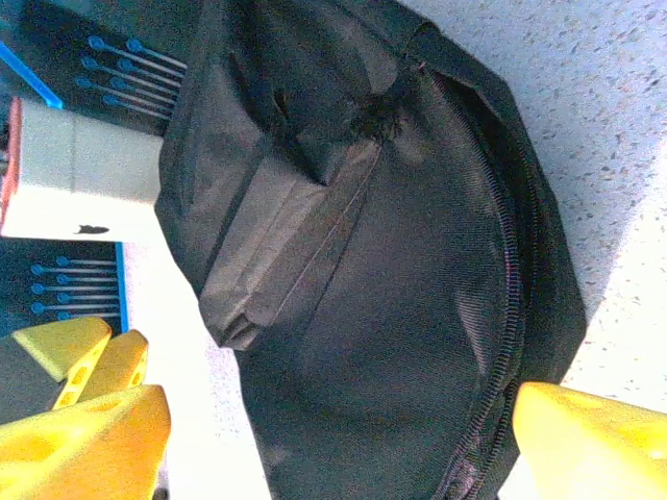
Looking at a transparency of this image from the side where it reads correctly, is the zipper at pixel <512, 273> to the left or right?

Right

If this photo were cropped to just its left half, would most of the zipper at pixel <512, 273> survive the crop?

No

